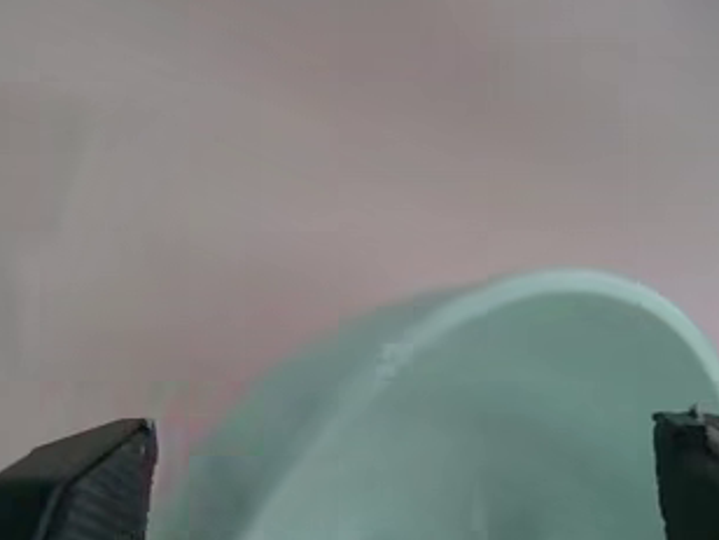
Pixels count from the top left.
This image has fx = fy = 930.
Query: Along the viewing direction, how far away is the spot at pixel (127, 122) in m? Answer in JSON.
Result: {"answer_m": 0.210}
Query: In this picture, how far from the camera is the spot at pixel (68, 520) in m? Answer in JSON.
Result: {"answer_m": 0.069}
Query: How far is the spot at pixel (71, 480) from me, looking through this camera in m? Answer in JSON.
Result: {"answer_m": 0.073}
Query: distance the spot at pixel (68, 520) and the spot at pixel (71, 480)
I need it in m. Answer in JSON.
Result: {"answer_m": 0.005}
Query: Checking: how far is the spot at pixel (24, 391) from the spot at pixel (689, 473) in m? Answer in JSON.
Result: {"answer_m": 0.140}
